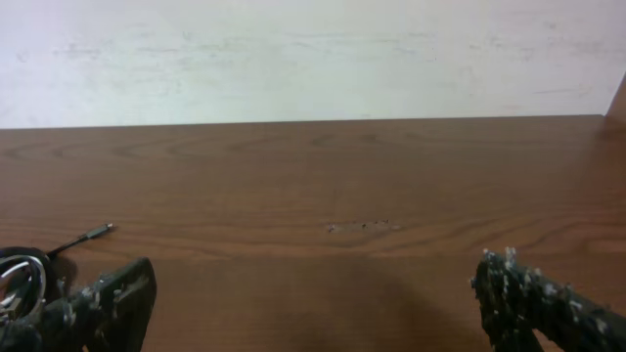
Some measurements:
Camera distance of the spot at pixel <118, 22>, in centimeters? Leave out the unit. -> 51.7
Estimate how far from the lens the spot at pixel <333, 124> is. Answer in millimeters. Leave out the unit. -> 589
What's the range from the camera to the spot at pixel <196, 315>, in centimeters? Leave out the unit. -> 26.8
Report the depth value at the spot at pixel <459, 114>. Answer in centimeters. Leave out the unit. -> 59.8
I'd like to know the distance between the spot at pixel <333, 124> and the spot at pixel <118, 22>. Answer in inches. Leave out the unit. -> 15.6
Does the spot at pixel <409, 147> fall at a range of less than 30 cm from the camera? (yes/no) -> No.
